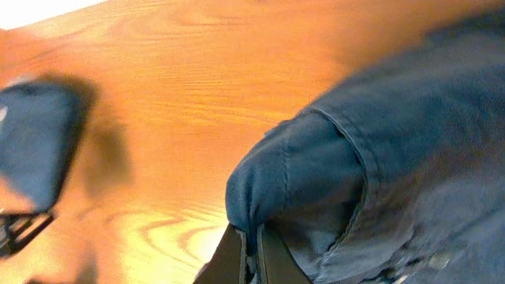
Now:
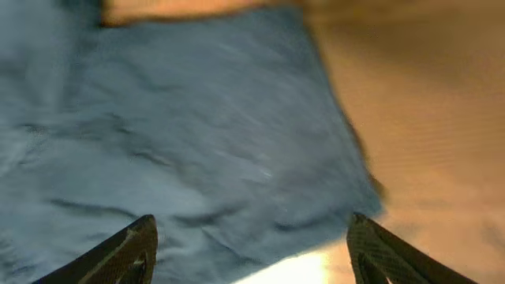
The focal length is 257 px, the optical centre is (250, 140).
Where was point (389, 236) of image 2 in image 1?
on the gripper
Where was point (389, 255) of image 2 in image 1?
on the gripper
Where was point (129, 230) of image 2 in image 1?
on the gripper
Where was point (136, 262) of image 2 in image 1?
on the gripper
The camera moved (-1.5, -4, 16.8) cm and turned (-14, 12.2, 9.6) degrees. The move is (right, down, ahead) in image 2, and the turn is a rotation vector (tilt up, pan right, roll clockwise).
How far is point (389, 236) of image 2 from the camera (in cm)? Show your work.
In image 1: it moves with the camera, so can't triangulate
Depth: about 7.3 cm
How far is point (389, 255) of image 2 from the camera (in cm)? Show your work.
In image 1: it moves with the camera, so can't triangulate
Depth: about 6.8 cm
